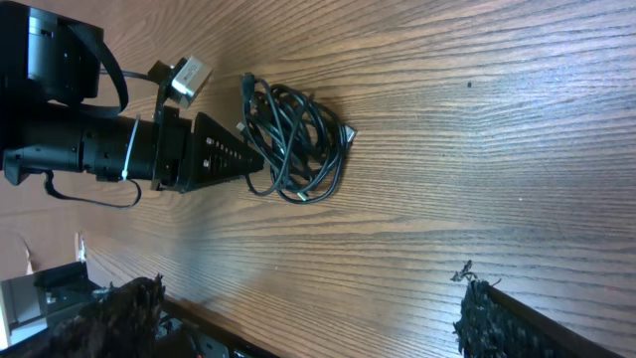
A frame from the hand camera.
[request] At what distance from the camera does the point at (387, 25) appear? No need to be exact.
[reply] 27 cm
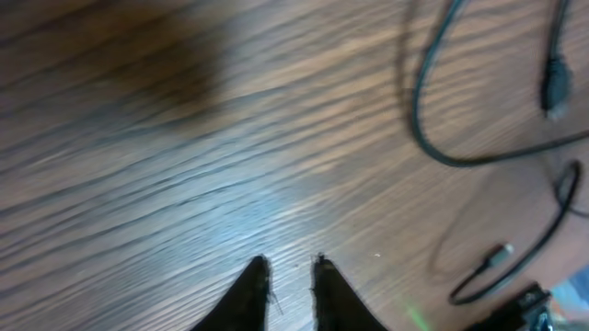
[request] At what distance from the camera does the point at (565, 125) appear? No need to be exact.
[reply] 22 cm
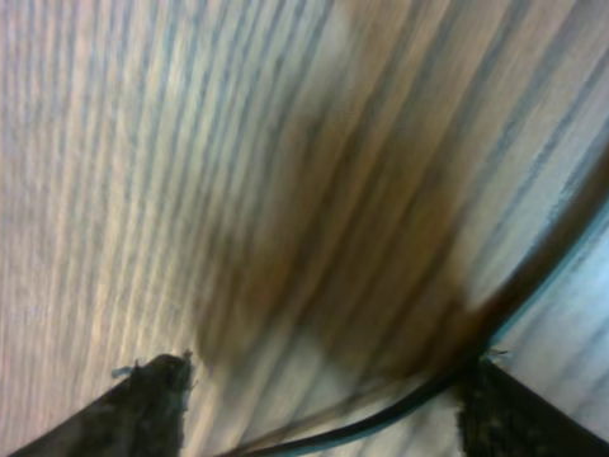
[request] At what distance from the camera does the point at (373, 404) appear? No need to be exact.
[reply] 11 cm
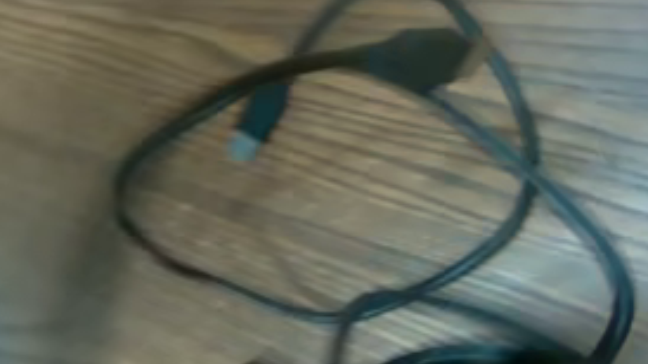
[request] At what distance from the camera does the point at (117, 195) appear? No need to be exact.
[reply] 37 cm
